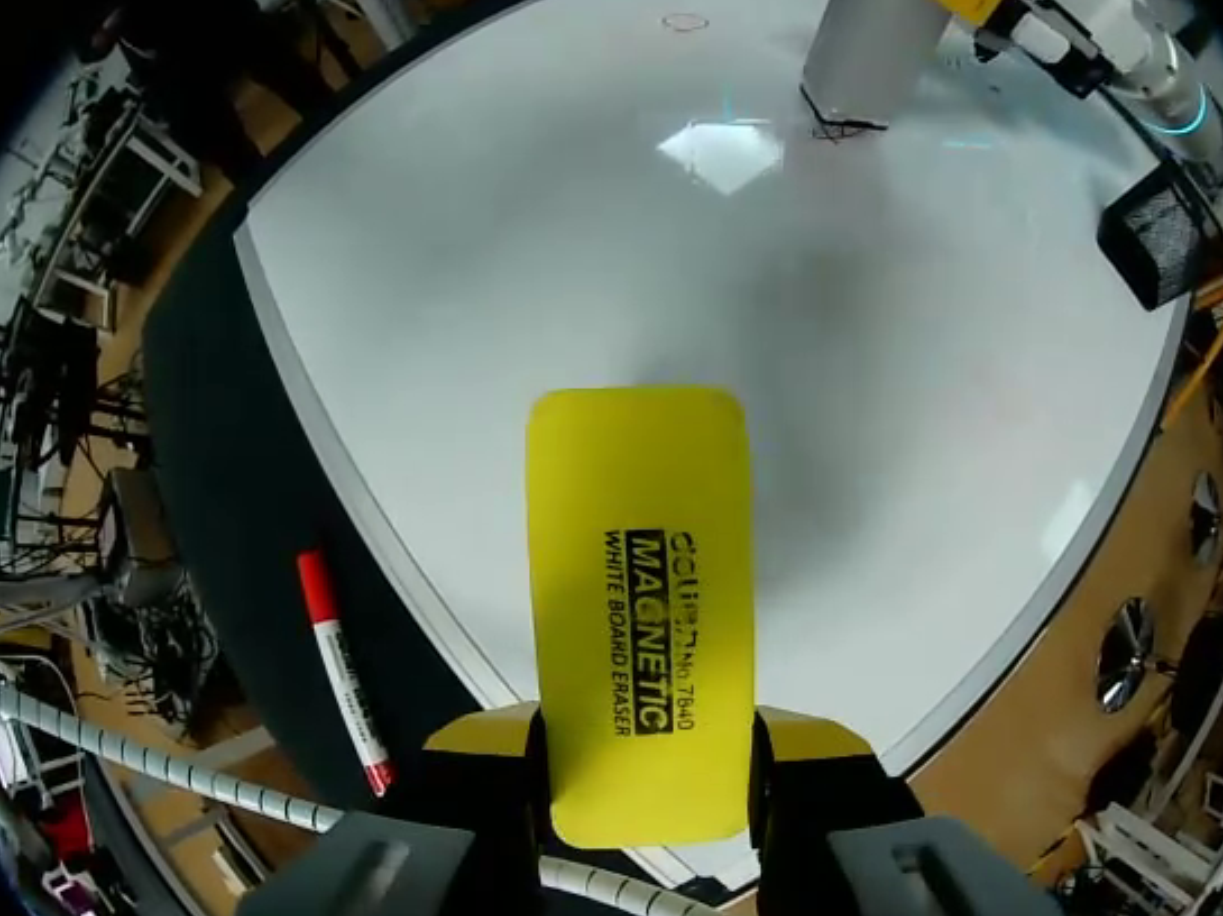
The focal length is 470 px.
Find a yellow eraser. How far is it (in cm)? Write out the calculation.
Pixel: (640, 472)
Endpoints: (534, 619), (752, 614)
Size in pixels = sqrt((752 - 534)^2 + (619 - 614)^2) = 218 px
Actual size: about 4.3 cm
Depth = focal length * actual size / size in pixels = 470 * 4.3 / 218 = 9.3 cm
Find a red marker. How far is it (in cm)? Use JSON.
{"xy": [315, 580], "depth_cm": 19.9}
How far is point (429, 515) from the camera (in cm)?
20.0
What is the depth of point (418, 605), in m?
0.198
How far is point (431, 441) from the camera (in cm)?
20.1
